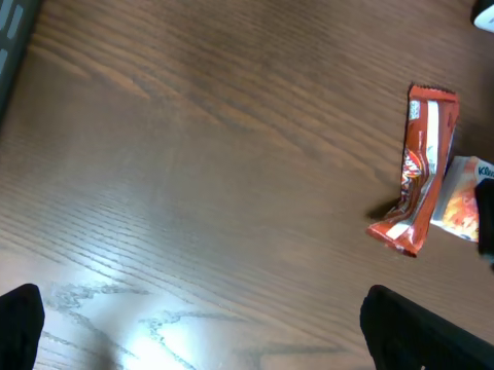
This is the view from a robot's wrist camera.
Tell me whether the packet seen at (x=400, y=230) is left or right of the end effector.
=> right
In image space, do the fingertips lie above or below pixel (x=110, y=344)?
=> In the photo, the fingertips are above pixel (x=110, y=344).
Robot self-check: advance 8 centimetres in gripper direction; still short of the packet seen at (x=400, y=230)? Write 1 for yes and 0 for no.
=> 1
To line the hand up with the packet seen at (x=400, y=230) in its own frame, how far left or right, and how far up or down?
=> Move 19.3 centimetres to the right and 10.7 centimetres down.
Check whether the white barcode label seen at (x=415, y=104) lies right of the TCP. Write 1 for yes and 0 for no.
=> 1
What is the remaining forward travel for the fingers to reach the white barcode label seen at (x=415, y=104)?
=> Something like 27.0 centimetres.
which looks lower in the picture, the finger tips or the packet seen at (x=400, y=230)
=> The finger tips are lower in the picture.
